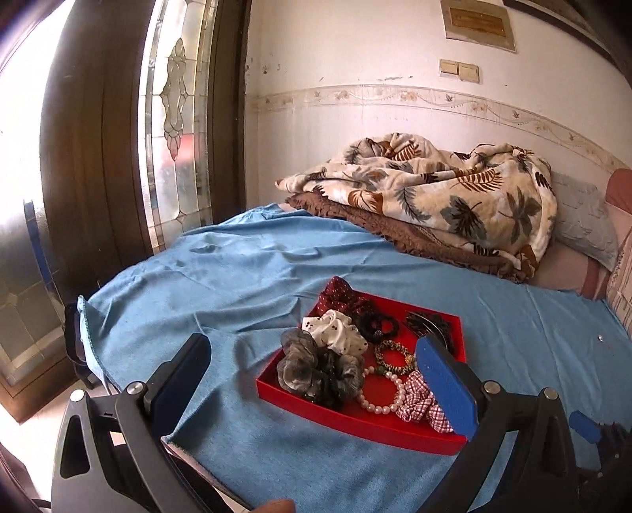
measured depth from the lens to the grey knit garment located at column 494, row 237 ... Not in view
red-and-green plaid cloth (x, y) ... Not visible
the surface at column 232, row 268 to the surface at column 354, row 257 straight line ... 300 mm
